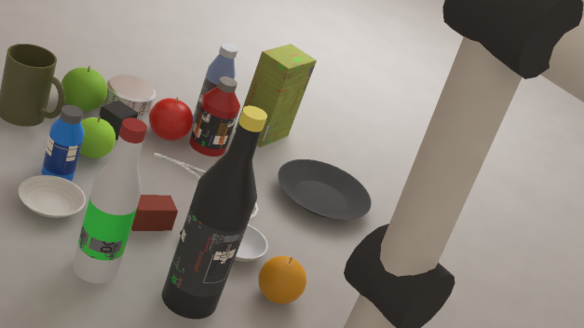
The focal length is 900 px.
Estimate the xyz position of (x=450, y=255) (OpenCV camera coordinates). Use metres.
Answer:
(0.268, 0.156, 1.508)

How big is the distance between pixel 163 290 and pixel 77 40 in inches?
27.28

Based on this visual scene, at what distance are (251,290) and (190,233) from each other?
0.607 feet

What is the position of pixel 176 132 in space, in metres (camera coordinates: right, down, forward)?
(-0.191, -0.052, 1.491)

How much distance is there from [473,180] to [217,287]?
38.6cm

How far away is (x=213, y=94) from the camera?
4.866 feet

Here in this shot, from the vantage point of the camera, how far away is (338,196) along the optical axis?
1.54 meters

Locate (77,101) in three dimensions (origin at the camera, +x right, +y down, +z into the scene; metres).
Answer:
(-0.348, -0.102, 1.473)

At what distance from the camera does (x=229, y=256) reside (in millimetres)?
1140

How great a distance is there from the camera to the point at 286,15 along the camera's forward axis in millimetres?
2152

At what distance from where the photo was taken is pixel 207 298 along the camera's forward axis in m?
1.17

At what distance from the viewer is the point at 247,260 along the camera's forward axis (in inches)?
50.93

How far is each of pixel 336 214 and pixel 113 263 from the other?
446mm

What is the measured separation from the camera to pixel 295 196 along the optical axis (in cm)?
149.7

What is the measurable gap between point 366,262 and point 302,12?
124.8cm

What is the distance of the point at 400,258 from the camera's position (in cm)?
101.8

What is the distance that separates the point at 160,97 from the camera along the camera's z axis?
5.362ft
